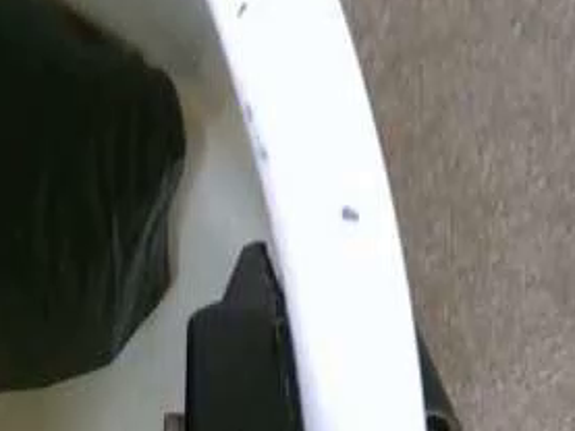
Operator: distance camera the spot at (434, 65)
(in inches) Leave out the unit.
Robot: 14.6
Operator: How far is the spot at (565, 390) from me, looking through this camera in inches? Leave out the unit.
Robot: 14.0
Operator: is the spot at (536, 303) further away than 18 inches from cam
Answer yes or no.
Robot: no
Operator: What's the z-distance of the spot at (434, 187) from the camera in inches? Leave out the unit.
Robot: 14.4
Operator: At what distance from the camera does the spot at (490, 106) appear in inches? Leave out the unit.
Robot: 14.5
